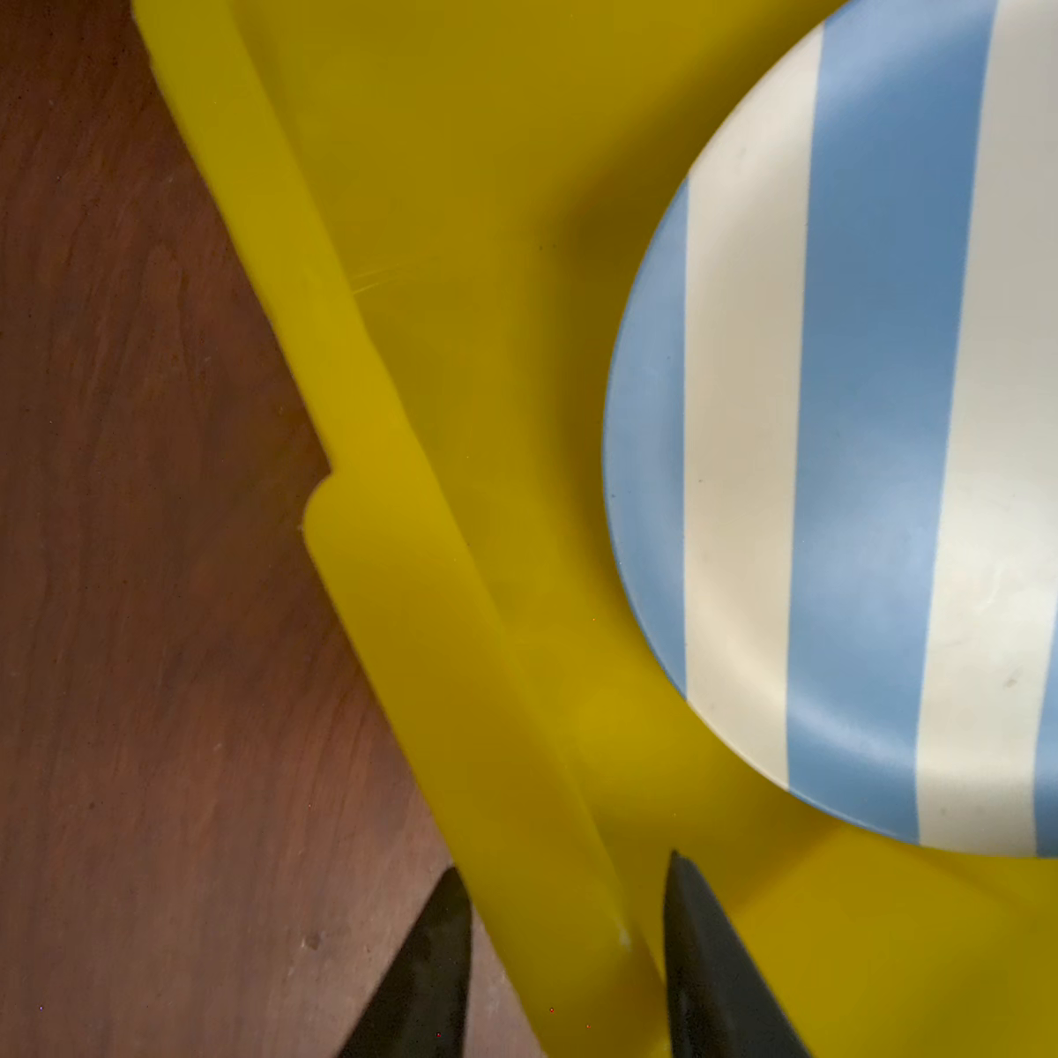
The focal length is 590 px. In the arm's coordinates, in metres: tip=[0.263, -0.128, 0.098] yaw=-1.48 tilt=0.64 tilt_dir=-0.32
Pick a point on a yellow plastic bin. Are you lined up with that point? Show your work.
Yellow plastic bin: at (441, 156)
Going straight down, the gripper lands at: (566, 891)
Error right in the image ≈ -0.019 m
Error up in the image ≈ 0.144 m
Image right, in the arm's axes = (cos(yaw), sin(yaw)) = (cos(-1.48), sin(-1.48)) = (0.091, -0.996)
Image up, in the arm's axes = (-sin(yaw), cos(yaw)) = (0.996, 0.091)
Move = error right · image right + error up · image up = -0.019 · (0.091, -0.996) + 0.144 · (0.996, 0.091) = (0.142, 0.032) m
Goal = tip + move = (0.263, -0.128) + (0.142, 0.032) = (0.405, -0.096) m
Length of the move = √(0.142² + 0.032²) = 0.146 m
Lined up (within 0.02 m)? 0.146 ≥ 0.02, so no
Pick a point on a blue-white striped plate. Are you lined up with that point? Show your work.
Blue-white striped plate: at (1029, 585)
Going straight down, the gripper lands at: (566, 891)
Error right in the image ≈ 0.116 m
Error up in the image ≈ 0.048 m
Image right, in the arm's axes = (cos(yaw), sin(yaw)) = (cos(-1.48), sin(-1.48)) = (0.091, -0.996)
Image up, in the arm's axes = (-sin(yaw), cos(yaw)) = (0.996, 0.091)
Move = error right · image right + error up · image up = 0.116 · (0.091, -0.996) + 0.048 · (0.996, 0.091) = (0.058, -0.111) m
Goal = tip + move = (0.263, -0.128) + (0.058, -0.111) = (0.321, -0.239) m
Length of the move = √(0.058² + (-0.111)²) = 0.125 m
Lined up (within 0.02 m)? 0.125 ≥ 0.02, so no
